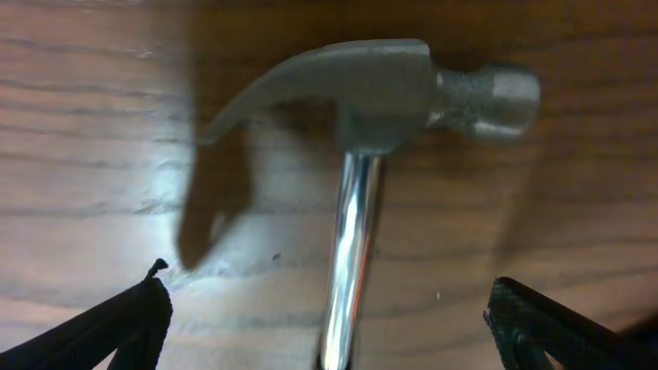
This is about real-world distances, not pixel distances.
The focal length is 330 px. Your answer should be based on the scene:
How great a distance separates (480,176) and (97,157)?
0.10 metres

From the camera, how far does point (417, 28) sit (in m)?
0.07

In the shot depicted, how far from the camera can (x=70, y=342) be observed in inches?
2.46

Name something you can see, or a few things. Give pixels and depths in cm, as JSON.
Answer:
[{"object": "shaft", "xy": [349, 265], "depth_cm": 9.9}]

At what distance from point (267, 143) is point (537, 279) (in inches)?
3.62

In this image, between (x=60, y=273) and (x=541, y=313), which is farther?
(x=60, y=273)

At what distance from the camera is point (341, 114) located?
0.07 meters

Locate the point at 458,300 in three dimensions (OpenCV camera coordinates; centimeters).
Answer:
(4.3, 3.8, 10.8)

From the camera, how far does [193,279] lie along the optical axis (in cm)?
10.7

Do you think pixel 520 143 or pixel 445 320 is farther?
pixel 445 320

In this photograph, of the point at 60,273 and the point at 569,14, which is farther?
the point at 60,273

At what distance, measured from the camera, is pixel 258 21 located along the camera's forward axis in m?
0.07

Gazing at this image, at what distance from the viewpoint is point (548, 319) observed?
0.233 feet

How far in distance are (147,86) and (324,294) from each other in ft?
0.26

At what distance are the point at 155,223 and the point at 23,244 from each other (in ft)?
0.15

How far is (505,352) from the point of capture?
0.282 feet

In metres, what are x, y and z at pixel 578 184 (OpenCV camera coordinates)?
(0.067, 0.000, 0.088)

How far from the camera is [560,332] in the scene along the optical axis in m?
0.07
